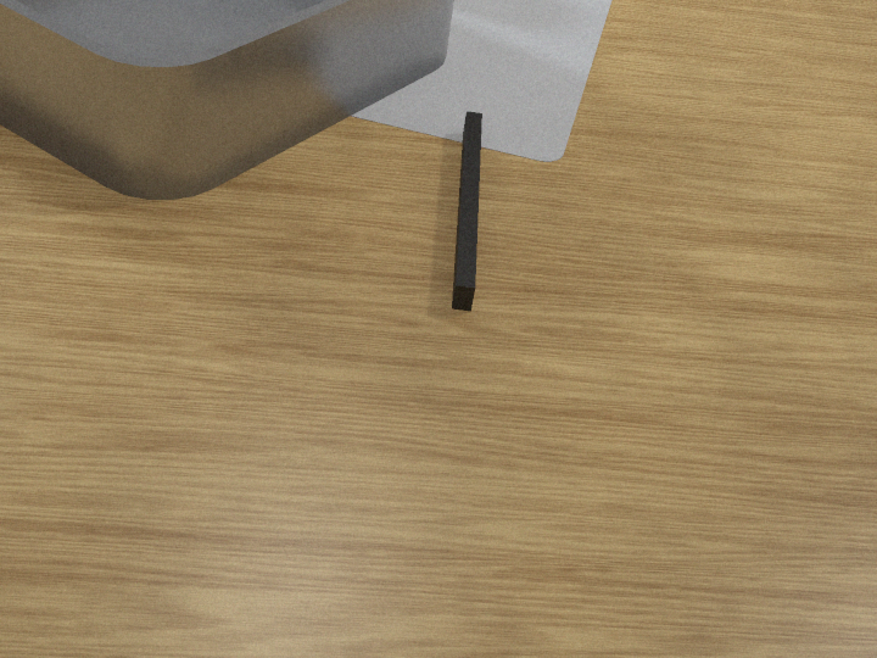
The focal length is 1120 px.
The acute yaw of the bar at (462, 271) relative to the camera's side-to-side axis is 87°.
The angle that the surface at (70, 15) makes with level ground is 0°.
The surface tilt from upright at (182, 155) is 0°.
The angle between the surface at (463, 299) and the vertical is 0°.
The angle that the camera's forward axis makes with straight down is 50°.
